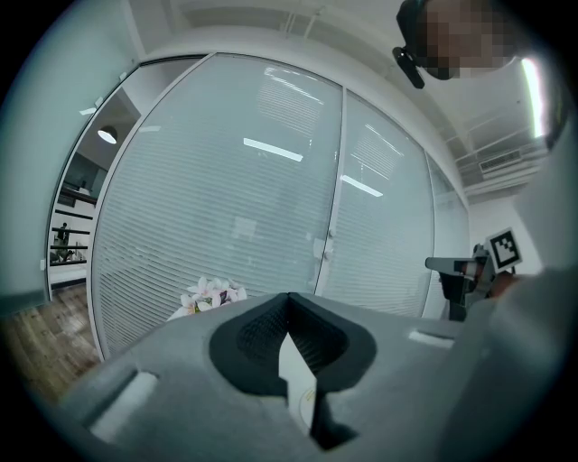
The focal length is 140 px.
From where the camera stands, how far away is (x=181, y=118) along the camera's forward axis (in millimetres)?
453

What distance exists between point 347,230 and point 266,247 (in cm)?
36.8

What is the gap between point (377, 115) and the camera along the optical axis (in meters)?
0.81

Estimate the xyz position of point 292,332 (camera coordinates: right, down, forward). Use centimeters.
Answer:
(0.3, 8.6, 9.5)

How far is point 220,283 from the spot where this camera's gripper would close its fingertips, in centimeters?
26.4

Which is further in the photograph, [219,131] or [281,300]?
[219,131]

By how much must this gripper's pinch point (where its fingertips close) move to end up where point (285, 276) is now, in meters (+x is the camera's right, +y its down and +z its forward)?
(-0.019, 0.141, 0.409)

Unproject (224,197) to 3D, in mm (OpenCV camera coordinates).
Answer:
(-246, -118, 487)

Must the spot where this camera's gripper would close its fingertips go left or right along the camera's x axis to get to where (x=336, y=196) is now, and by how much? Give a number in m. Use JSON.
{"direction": "right", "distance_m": 0.209}

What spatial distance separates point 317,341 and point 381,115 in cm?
152.2

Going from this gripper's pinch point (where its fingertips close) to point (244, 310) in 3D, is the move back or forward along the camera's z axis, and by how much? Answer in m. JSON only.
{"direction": "back", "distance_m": 0.037}

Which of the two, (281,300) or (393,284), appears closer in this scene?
(281,300)

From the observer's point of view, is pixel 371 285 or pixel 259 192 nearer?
pixel 259 192

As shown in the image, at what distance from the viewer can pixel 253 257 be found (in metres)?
0.50

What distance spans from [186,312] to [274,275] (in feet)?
1.09

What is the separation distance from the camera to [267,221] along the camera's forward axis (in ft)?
1.71

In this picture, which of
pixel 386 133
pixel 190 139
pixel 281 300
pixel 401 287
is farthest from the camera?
pixel 386 133

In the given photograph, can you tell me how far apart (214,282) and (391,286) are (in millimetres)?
880

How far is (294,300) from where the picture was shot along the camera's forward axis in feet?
0.31

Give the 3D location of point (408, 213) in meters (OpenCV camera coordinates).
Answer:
(0.814, -0.097, 0.743)

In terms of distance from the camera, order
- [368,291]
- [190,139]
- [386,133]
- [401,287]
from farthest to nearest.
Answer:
[386,133] → [401,287] → [368,291] → [190,139]

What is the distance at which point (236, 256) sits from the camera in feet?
1.57

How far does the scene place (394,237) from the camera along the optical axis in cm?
67.9

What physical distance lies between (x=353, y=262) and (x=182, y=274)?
0.72 m

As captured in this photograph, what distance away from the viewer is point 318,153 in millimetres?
610

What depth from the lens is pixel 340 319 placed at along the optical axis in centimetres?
6.3

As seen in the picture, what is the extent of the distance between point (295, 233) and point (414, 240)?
87.3 cm
